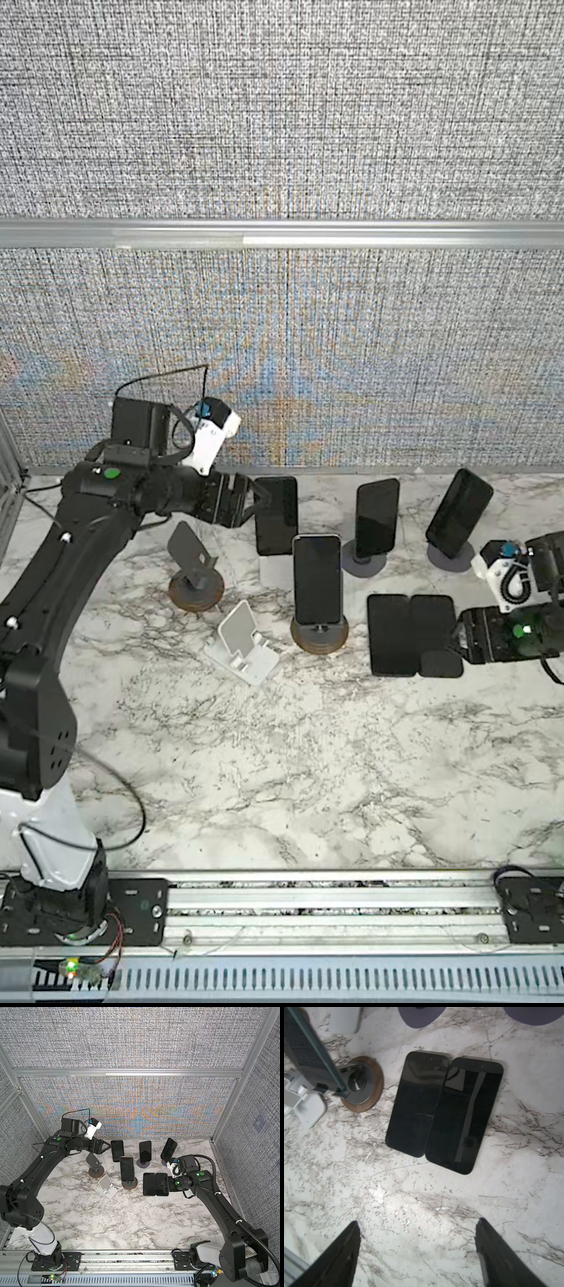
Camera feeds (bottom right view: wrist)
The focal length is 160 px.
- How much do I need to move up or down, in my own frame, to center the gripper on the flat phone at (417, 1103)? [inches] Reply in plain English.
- The flat phone at (417, 1103) is 1.1 inches up.
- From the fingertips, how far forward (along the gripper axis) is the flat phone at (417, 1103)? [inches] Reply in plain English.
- Around 7.0 inches forward.
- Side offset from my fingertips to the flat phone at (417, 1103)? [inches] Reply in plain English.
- 0.4 inches right, more or less.
